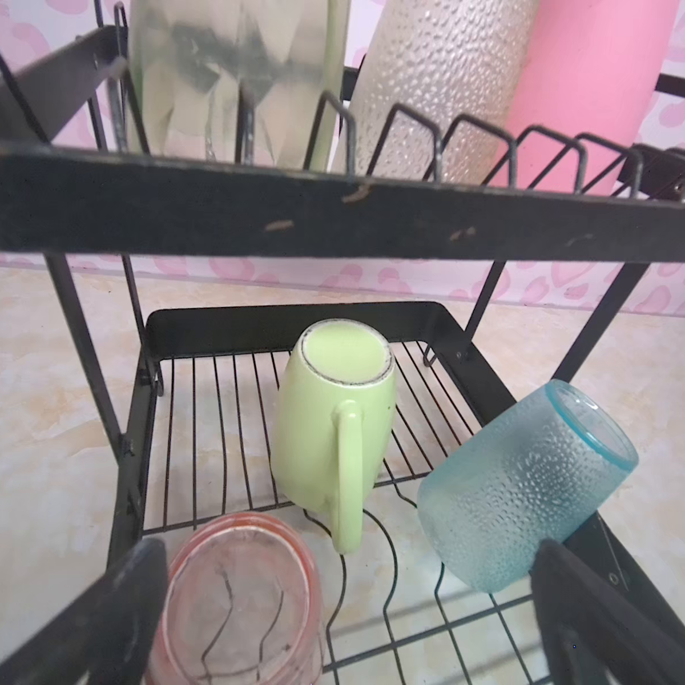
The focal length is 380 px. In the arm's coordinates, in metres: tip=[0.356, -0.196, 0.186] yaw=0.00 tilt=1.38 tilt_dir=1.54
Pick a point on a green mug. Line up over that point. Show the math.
Green mug: at (338, 389)
Where the gripper would land: (307, 656)
Error right in the picture ≈ 0.007 m
Error up in the picture ≈ 0.106 m
Picture right, in the arm's axes = (cos(yaw), sin(yaw)) = (cos(0.00), sin(0.00)) = (1.000, 0.000)
Picture up, in the arm's axes = (-sin(yaw), cos(yaw)) = (0.000, 1.000)
Move = error right * picture right + error up * picture up = 0.007 * (1.000, 0.000) + 0.106 * (0.000, 1.000) = (0.007, 0.106) m
Goal = tip + move = (0.356, -0.196) + (0.007, 0.106) = (0.363, -0.090) m
Distance to move = sqrt(0.007^2 + 0.106^2) = 0.106 m
Lined up to begin with (within 0.02 m)? 0.106 >= 0.02, so no
